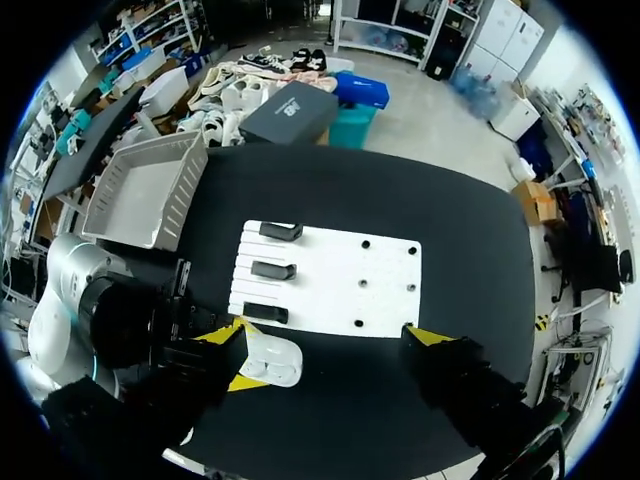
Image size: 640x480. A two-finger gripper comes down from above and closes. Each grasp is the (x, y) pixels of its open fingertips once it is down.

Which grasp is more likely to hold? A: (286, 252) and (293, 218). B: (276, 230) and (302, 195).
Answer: A

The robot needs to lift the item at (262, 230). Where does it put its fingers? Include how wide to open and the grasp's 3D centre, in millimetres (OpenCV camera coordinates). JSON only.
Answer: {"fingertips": [[280, 247], [284, 222]], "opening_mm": 42, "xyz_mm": [-65, -25, 322]}

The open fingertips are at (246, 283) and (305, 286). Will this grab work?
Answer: No

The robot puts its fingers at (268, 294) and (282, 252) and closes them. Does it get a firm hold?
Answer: Yes

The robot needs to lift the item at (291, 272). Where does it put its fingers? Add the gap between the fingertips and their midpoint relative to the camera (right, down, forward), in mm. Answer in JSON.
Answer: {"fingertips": [[273, 286], [278, 258]], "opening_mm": 42, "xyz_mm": [-72, 32, 306]}

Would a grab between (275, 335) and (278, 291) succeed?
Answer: Yes

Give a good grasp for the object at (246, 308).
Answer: [[266, 326], [269, 297]]

